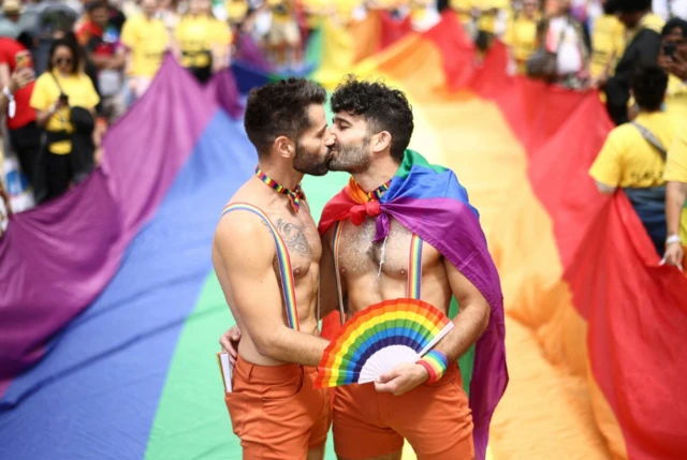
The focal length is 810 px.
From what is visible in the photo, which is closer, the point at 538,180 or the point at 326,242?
the point at 326,242

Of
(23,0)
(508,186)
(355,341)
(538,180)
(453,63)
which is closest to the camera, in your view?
(355,341)

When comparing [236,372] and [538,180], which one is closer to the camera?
[236,372]

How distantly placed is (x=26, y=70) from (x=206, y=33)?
22.9 feet

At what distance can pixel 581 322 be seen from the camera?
534 centimetres

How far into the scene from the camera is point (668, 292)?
13.9 feet

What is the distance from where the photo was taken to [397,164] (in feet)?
11.4

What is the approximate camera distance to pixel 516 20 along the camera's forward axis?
12.9 m

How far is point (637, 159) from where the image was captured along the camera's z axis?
4.96 meters

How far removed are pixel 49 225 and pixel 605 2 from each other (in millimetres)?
6049

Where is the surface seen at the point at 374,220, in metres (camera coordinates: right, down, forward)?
(0.13, -0.04, 3.43)

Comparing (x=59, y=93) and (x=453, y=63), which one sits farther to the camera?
(x=453, y=63)

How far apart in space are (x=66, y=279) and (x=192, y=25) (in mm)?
7447

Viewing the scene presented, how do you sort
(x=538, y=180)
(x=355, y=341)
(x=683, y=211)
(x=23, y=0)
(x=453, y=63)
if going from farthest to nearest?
1. (x=453, y=63)
2. (x=23, y=0)
3. (x=538, y=180)
4. (x=683, y=211)
5. (x=355, y=341)

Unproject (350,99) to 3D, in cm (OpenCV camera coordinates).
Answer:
(3, -55, 341)

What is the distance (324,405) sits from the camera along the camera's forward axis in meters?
3.43

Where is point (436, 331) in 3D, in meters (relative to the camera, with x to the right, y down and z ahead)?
(0.36, 0.39, 3.12)

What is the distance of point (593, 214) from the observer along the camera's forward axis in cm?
608

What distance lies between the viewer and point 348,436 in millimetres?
3467

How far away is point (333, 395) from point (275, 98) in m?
1.35

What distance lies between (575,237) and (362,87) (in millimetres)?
3308

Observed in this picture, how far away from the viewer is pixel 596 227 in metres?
5.14

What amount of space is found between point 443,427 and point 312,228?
38.5 inches
